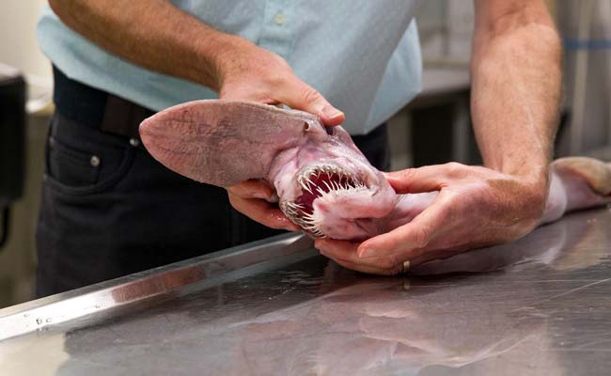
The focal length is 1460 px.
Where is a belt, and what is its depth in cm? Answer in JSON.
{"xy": [97, 107], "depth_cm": 158.6}
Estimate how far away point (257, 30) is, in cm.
152.6
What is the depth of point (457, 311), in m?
1.236
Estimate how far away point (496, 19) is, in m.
1.671
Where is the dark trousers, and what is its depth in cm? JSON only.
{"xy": [132, 209], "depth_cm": 158.9}
